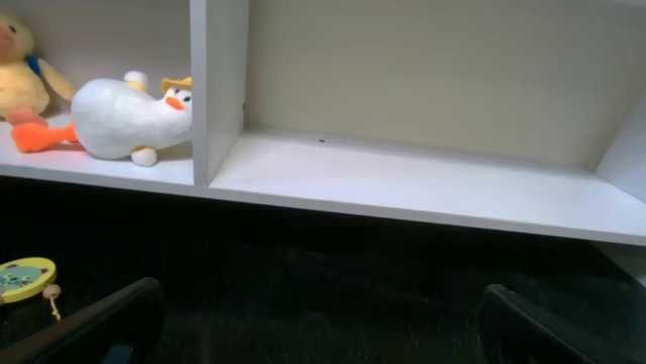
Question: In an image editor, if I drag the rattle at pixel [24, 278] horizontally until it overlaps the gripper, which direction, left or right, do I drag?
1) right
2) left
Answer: 1

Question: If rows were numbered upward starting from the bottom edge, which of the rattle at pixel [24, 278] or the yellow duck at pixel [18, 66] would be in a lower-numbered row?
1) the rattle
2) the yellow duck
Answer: 1

